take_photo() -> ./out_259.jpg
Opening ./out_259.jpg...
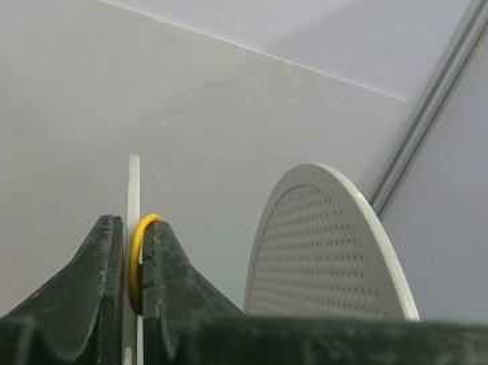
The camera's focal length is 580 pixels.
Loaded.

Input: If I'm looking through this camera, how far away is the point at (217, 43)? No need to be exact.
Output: 739 millimetres
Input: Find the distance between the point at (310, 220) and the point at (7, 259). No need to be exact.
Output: 627 millimetres
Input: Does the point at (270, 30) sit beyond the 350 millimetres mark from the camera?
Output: yes
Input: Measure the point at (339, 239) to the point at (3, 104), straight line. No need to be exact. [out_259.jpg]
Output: 547 millimetres
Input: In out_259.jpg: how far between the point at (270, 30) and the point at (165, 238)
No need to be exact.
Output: 686 millimetres
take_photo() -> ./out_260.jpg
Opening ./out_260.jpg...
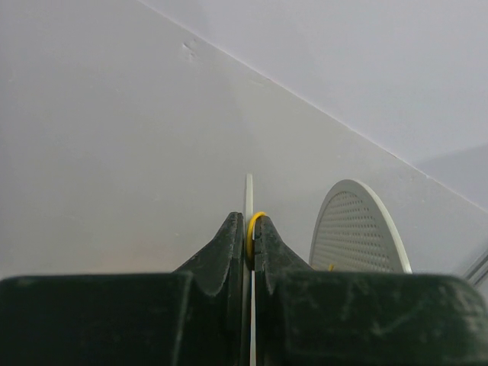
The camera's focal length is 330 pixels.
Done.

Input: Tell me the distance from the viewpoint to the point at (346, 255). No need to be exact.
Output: 179 millimetres
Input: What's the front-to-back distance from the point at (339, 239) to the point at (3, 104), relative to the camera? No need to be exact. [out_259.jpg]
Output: 445 millimetres
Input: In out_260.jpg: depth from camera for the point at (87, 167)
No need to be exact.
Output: 589 millimetres
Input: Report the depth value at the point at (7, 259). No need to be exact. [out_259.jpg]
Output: 717 millimetres
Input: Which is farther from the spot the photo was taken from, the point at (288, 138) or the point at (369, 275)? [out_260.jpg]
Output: the point at (288, 138)
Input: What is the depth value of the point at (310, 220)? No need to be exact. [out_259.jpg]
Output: 191 millimetres
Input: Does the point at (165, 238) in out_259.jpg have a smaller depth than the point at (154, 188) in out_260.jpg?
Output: yes
